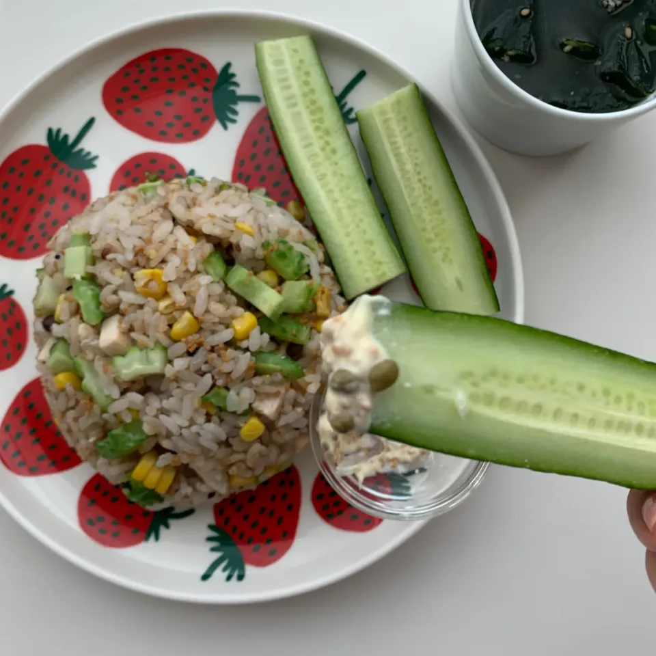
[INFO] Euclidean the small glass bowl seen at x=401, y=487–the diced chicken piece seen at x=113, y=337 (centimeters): 11.4
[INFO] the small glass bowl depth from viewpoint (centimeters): 36.6
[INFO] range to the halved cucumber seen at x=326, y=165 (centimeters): 37.5
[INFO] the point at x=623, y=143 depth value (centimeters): 39.4
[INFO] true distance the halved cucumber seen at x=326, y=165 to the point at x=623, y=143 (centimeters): 11.6
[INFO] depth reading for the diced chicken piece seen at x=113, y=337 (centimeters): 34.3
